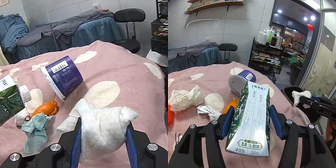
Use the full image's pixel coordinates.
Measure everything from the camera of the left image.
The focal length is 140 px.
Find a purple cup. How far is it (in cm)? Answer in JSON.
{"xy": [63, 76], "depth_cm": 25.3}
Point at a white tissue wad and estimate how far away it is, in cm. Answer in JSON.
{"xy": [103, 129], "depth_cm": 10.5}
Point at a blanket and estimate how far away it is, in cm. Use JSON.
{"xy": [124, 81], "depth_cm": 27.4}
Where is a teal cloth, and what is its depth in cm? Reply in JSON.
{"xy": [36, 129], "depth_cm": 22.8}
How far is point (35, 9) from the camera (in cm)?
211.9
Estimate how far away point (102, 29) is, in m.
1.107
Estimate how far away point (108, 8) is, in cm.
134.3
